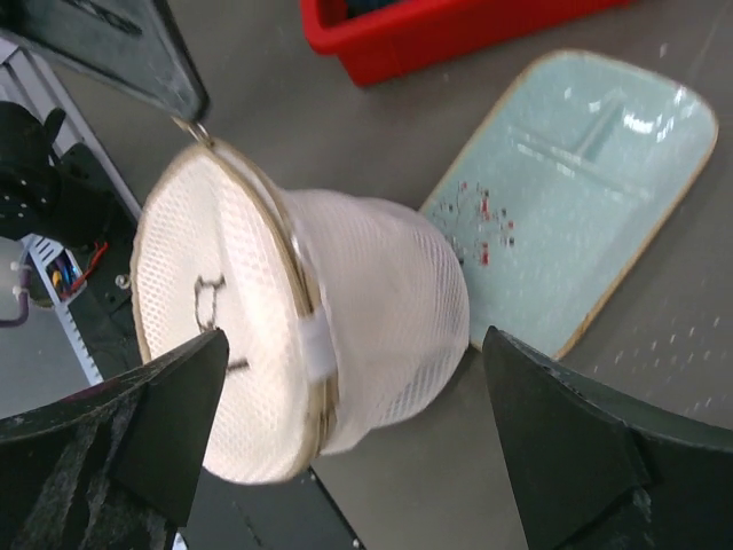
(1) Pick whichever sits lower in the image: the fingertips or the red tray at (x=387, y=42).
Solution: The fingertips.
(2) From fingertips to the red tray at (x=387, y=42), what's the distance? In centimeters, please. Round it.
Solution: 27 cm.
